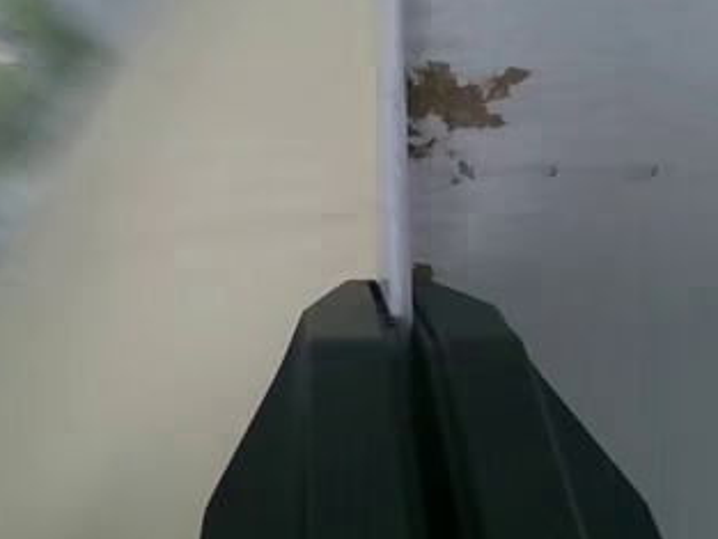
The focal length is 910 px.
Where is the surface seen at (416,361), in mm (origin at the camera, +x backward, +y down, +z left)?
(-80, 8, -5)

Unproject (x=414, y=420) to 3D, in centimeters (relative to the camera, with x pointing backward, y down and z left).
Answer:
(-7.3, 1.2, -0.4)

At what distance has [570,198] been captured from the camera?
120 millimetres

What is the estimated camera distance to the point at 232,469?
0.07 m

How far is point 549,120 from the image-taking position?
0.404 ft

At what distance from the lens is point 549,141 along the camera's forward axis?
12.2 cm

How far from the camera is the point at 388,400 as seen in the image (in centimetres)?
7.1

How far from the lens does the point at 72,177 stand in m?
0.72

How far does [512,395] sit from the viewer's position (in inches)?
2.81

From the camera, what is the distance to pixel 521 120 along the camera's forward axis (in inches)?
4.85

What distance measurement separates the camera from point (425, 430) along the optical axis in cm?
7.6

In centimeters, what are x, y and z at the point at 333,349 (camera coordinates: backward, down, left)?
(-7.4, 0.7, 0.2)
